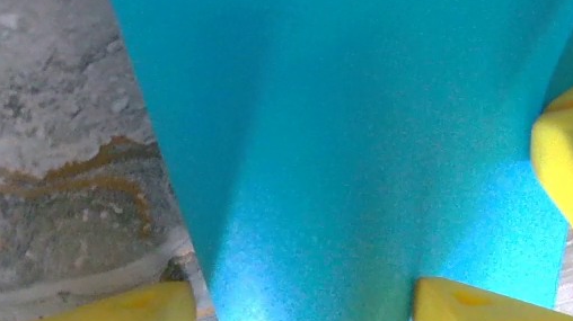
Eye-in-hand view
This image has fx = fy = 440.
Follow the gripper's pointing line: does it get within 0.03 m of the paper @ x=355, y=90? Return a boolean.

False

